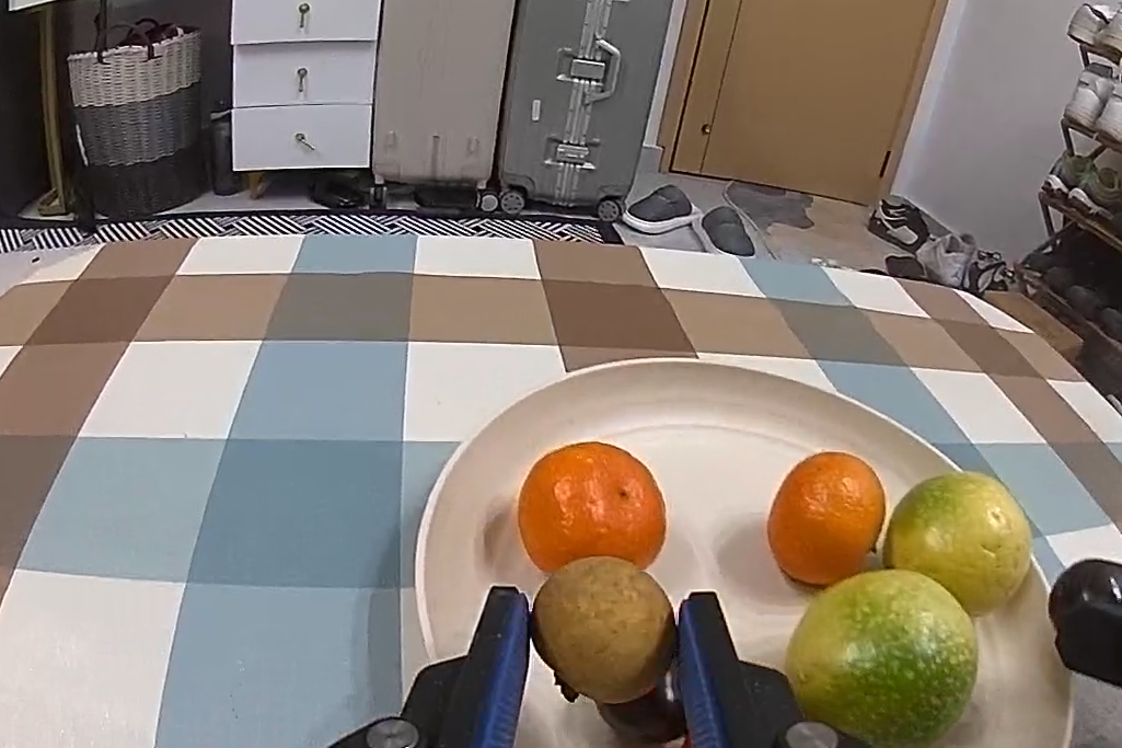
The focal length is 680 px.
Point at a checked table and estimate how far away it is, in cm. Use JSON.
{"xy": [182, 461], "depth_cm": 23.7}
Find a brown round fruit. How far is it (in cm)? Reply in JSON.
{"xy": [603, 642], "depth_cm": 12.3}
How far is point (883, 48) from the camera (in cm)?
215.1
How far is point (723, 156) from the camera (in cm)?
236.8
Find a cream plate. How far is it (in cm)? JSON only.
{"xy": [730, 406], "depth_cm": 29.8}
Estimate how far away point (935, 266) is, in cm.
202.8
